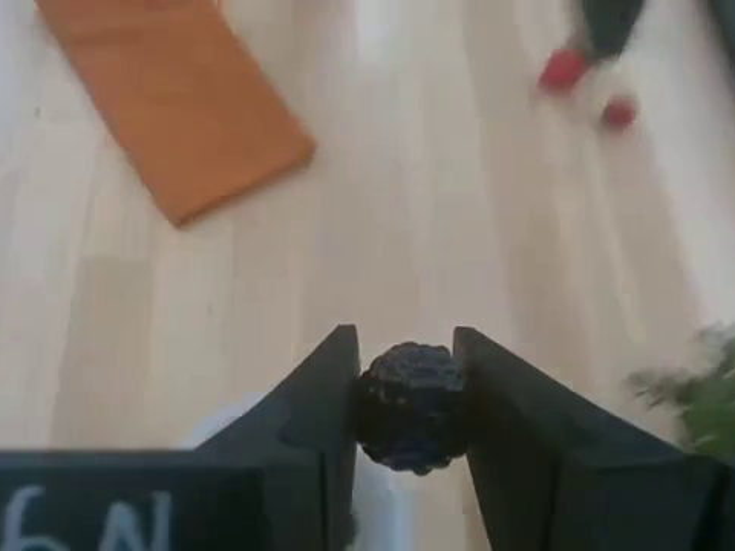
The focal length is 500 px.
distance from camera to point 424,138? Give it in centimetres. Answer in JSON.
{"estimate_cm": 38.1}
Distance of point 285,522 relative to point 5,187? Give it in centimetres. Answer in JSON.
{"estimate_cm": 38.0}
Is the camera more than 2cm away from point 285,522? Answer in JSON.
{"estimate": true}
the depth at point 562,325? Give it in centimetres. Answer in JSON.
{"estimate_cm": 33.7}
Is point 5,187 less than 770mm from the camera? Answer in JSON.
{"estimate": true}
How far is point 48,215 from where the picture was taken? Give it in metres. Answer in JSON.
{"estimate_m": 0.323}
